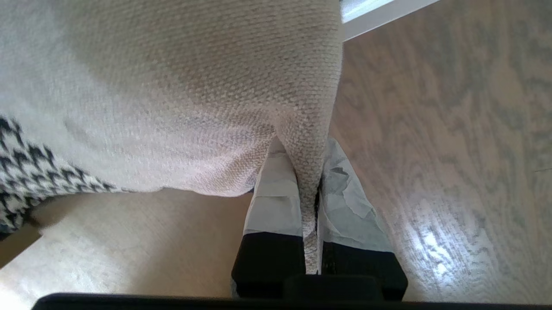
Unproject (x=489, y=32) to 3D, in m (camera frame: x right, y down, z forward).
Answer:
(0.183, -0.104, 0.233)

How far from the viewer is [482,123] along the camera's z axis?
0.28 metres

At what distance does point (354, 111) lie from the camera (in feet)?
1.00

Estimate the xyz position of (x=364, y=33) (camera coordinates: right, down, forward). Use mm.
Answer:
(86, -115, 263)

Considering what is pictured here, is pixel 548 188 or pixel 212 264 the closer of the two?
pixel 548 188

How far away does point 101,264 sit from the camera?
669 mm

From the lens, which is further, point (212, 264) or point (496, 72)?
point (212, 264)

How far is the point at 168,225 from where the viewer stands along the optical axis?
512 millimetres

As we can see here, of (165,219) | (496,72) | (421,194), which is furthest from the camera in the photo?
(165,219)

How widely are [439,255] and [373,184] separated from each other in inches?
6.10

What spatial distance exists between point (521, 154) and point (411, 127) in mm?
110

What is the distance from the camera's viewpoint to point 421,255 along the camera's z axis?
39.5 centimetres

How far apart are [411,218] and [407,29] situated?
0.777 feet

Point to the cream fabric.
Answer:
(173, 86)

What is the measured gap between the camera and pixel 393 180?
13.37 inches

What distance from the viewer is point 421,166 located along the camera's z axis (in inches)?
12.62

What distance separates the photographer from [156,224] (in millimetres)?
520

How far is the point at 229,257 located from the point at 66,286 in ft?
2.00
